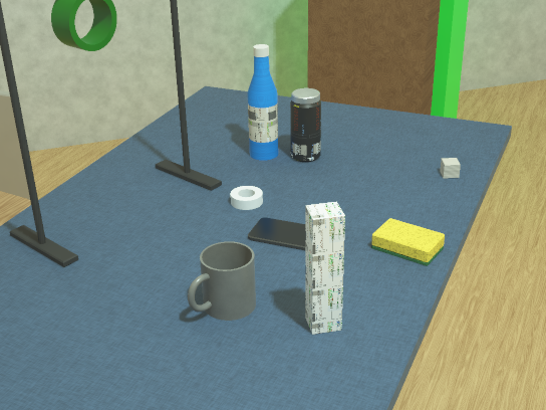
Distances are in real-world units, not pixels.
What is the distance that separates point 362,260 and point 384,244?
0.046 meters

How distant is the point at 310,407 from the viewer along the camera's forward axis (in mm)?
934

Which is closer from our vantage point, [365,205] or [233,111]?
[365,205]

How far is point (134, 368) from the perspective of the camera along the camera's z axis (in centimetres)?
100.0

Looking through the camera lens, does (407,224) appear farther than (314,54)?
No

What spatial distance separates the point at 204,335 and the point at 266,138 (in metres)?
0.578

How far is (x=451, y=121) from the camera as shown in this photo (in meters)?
1.715

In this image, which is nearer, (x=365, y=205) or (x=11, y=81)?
(x=11, y=81)

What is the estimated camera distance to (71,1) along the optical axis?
117.6 cm

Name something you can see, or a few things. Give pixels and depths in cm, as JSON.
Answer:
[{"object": "jar", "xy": [305, 125], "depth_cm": 150.0}, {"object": "box", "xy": [324, 266], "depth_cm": 100.8}, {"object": "bottle", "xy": [262, 109], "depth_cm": 150.3}, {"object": "mug", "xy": [226, 286], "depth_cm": 106.0}]

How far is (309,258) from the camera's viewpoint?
1.017m

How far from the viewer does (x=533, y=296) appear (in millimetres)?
2441

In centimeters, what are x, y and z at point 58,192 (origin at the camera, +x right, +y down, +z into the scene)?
(-41.8, -2.4, 145.1)

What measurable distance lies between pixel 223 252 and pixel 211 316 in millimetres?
95

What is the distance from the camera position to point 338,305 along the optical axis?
1.044 metres

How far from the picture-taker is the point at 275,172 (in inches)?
59.36

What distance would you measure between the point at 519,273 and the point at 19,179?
172.4cm

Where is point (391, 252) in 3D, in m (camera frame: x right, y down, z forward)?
(0.191, 0.077, 1.231)
